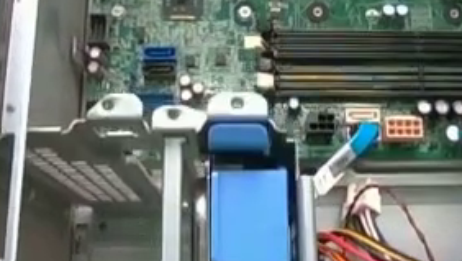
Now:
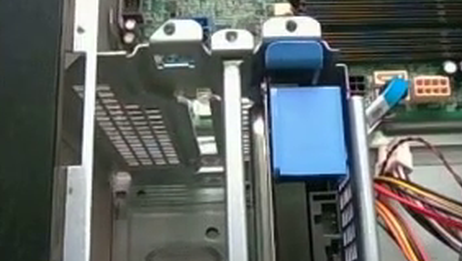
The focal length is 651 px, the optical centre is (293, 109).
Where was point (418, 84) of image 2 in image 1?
[390, 124]
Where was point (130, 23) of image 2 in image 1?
[95, 52]
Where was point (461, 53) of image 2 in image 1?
[436, 92]
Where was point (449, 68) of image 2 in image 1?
[423, 108]
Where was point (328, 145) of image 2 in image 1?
[270, 234]
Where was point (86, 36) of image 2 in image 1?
[15, 115]
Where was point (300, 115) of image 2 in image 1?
[242, 201]
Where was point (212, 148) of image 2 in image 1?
hidden
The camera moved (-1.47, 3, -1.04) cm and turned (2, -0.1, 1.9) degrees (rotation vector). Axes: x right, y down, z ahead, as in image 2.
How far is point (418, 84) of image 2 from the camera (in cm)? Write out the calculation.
Match in image 1: (390, 124)
Lens distortion: small
Corrected for the turn = (390, 124) rotated by (-2, 0.1, -1.9) degrees = (392, 144)
Disparity in y = 144 - 84 = 60 px
Pixels from centre = 144 - 109 = 35 px
Depth = (focal length * move down - pixels from centre * move ahead) / disparity = (651 * 3 - 35 * (-1.04)) / 60 = (1953 - (-36.4)) / 60 = 1989.4 / 60 = 33.2 cm
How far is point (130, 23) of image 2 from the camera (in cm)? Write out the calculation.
Match in image 1: (95, 52)
Lens distortion: small
Corrected for the turn = (95, 52) rotated by (-2, 0.1, -1.9) degrees = (95, 81)
Disparity in y = 81 - 23 = 58 px
Pixels from centre = 81 - 109 = -28 px
Depth = (focal length * move down - pixels from centre * move ahead) / disparity = (651 * 3 - (-28) * (-1.04)) / 58 = (1953 - 29.12) / 58 = 1923.88 / 58 = 33.2 cm
